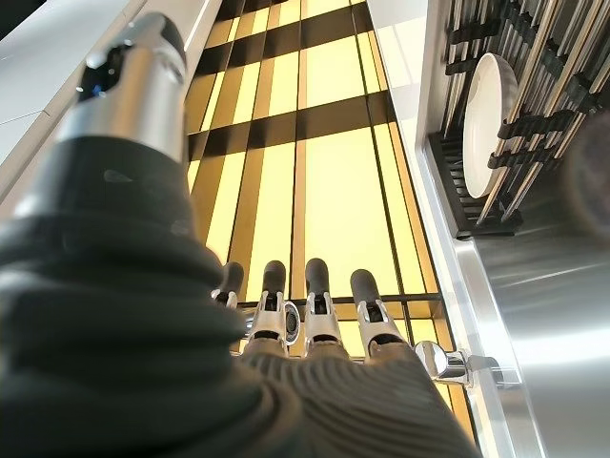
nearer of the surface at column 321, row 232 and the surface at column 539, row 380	the surface at column 539, row 380
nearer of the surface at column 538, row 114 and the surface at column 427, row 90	the surface at column 538, row 114
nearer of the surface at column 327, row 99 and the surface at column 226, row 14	the surface at column 327, row 99
